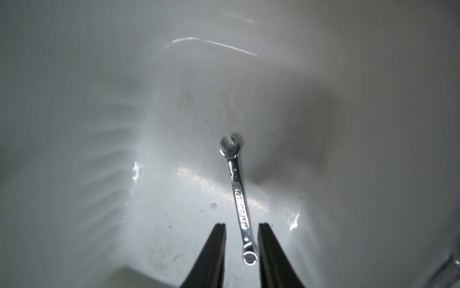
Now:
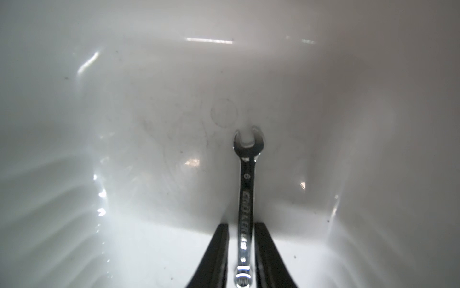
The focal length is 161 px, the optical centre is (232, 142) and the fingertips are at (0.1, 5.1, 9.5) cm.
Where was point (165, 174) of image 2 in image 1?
[192, 133]
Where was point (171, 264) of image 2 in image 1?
[174, 212]
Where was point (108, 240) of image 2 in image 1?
[135, 177]
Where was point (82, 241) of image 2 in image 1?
[122, 169]
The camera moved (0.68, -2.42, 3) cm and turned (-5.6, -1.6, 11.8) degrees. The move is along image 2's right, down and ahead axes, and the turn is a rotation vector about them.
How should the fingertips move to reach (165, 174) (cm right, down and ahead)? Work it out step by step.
In image 1: (192, 133)
Lens distortion: small, but non-square pixels can throw off triangulation
Depth ≈ 7.8 cm
Right of the camera = (x − centre x) × depth / focal length = (165 − 232) × 7.8 / 161 = -3.2 cm
Down from the camera = (y − centre y) × depth / focal length = (174 − 142) × 7.8 / 161 = 1.6 cm
Offset = (right, down, depth) − fingertips = (-3.2, 1.6, 7.8) − (0.1, 5.1, 9.5) = (-3.3, -3.5, -1.7) cm
If I closed now, would that point be between the fingertips? no
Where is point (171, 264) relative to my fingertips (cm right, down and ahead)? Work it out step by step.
In image 1: (174, 212)
Lens distortion: small
Without the rotation = (174, 212) rotated by (5.6, 1.6, -11.8) degrees = (194, 203)
Shift in y = 203 − 264 = -61 px
Pixels from centre = 203 − 142 = 61 px
Depth = (focal length × move down − pixels from centre × move ahead) / shift = (161 × (-2.42) − 61 × 3) / (-61) = (-389.62 − 183) / (-61) = -572.62 / (-61) = 9.4 cm
Right of the camera ≈ -3.5 cm
Down from the camera ≈ 6.6 cm
Offset = (right, down, depth) − fingertips = (-3.5, 6.6, 9.4) − (0.1, 5.1, 9.5) = (-3.6, 1.5, -0.1) cm
If I closed now, would that point be between the fingertips? maybe
